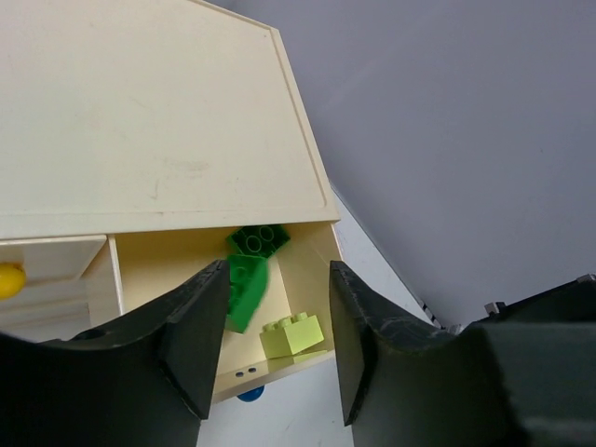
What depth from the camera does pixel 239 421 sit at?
1.332 feet

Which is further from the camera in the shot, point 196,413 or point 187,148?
point 187,148

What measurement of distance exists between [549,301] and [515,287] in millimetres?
433

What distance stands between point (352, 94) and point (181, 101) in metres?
0.458

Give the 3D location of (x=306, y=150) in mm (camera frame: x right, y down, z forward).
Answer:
(12, -56, 266)

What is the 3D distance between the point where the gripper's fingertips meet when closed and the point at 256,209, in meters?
0.077

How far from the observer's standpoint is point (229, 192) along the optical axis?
0.695 feet

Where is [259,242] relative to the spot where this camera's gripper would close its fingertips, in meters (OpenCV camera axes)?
(-0.018, -0.005, 0.118)

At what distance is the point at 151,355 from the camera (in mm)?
70

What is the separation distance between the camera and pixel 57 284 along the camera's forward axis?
21.8 centimetres

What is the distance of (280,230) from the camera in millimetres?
286

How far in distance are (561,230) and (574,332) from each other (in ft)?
2.124

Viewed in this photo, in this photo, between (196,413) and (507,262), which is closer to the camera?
(196,413)

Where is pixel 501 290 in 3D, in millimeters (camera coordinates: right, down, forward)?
(380, 114, 654)

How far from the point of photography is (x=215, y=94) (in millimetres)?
233

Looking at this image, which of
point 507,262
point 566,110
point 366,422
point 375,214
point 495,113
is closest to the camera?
point 366,422

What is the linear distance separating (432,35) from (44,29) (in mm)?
493

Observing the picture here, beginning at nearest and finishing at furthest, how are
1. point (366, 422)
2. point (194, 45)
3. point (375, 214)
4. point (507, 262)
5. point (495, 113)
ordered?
point (366, 422) < point (194, 45) < point (495, 113) < point (507, 262) < point (375, 214)

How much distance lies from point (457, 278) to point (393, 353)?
705 millimetres

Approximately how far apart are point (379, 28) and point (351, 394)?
0.573 m

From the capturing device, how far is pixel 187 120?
0.695ft

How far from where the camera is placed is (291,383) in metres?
0.463

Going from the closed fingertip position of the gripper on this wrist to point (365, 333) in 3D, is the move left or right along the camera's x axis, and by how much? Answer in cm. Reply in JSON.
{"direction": "right", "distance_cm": 2.1}

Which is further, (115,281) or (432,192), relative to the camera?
(432,192)

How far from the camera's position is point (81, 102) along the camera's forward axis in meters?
0.176

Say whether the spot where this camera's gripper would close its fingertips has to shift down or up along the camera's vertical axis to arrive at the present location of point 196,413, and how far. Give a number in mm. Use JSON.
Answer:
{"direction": "down", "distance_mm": 35}

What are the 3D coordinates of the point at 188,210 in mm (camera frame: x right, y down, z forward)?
(-53, -8, 191)
